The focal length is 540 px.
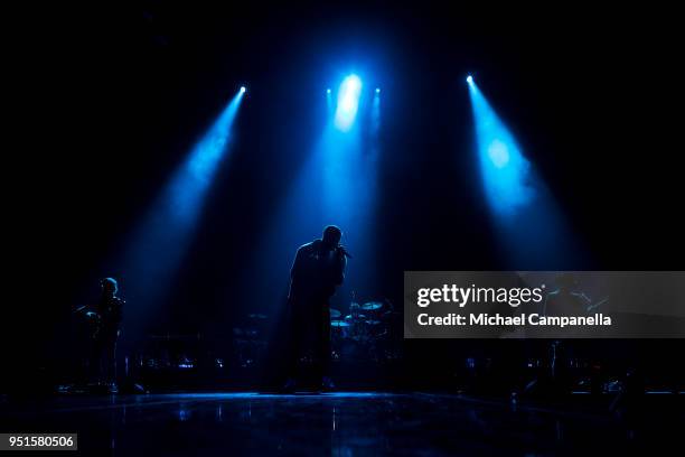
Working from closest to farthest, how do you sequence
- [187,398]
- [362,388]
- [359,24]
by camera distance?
1. [187,398]
2. [362,388]
3. [359,24]

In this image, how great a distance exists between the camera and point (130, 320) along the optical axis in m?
12.0

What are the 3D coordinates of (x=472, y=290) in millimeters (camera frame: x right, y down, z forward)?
(2637, 1256, 10930)

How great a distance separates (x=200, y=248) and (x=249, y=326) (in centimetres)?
264

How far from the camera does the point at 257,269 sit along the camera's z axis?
12.7m

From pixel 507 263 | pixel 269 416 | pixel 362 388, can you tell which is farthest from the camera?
pixel 507 263

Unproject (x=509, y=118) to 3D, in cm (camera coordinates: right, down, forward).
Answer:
(378, -249, 1220)

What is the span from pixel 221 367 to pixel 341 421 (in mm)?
6139

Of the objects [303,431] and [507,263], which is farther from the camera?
[507,263]

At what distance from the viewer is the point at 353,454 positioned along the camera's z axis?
1962 mm

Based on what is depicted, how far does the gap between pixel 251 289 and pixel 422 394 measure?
659cm

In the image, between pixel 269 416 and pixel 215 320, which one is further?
pixel 215 320

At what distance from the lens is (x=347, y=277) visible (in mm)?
12875

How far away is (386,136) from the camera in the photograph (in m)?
12.8

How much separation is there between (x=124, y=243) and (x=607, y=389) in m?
9.69

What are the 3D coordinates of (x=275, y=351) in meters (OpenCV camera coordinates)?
(-0.85, 1.57, 6.92)

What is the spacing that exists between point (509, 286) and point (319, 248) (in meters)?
5.58

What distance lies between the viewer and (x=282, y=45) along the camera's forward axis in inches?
428

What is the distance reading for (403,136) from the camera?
1264 centimetres

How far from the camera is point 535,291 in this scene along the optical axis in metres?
10.7

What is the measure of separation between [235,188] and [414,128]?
14.4 feet

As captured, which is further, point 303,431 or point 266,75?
point 266,75

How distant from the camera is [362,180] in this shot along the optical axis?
511 inches
